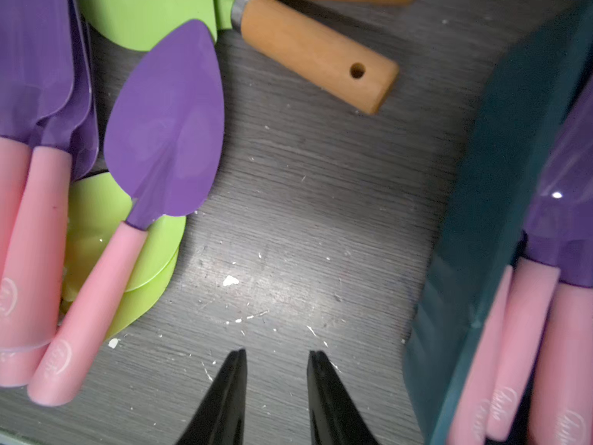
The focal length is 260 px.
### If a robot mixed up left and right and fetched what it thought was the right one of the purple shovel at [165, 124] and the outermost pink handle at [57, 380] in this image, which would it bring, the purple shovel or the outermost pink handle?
the outermost pink handle

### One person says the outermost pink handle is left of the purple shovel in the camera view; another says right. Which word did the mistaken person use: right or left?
right

